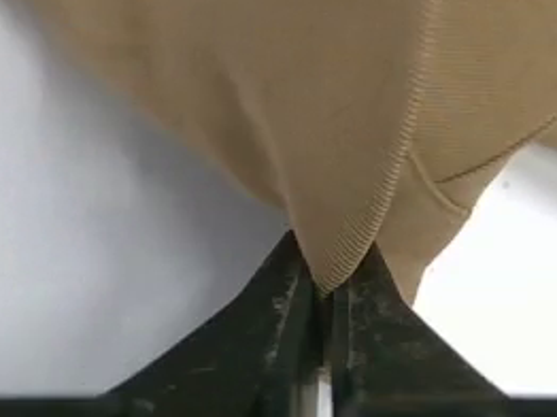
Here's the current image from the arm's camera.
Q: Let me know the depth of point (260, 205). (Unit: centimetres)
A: 15.5 cm
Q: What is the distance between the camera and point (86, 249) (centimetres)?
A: 14.2 cm
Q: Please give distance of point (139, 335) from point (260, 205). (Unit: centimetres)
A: 3.1 cm
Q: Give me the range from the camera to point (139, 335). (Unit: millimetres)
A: 148 mm
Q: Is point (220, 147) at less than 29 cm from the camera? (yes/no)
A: Yes
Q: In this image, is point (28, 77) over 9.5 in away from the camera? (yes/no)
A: No
